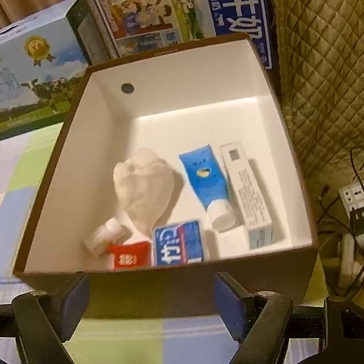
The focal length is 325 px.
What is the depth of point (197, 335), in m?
0.29
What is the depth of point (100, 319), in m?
0.34
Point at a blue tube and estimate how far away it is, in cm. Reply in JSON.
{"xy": [205, 178], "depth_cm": 40.0}
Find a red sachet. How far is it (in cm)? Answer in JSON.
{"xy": [130, 255], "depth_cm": 36.1}
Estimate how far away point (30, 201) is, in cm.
49.3
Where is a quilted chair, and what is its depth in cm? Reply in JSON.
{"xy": [350, 66], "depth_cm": 52.4}
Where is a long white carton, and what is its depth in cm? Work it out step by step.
Pixel: (247, 197)
Opposite edges: (235, 198), (261, 189)
Size in the image = √((261 − 235)² + (198 − 189)²) = 28 px
Physical size ≈ 2.9 cm
Depth = focal length × physical size / size in the image = 325 × 2.9 / 28 = 33.7 cm
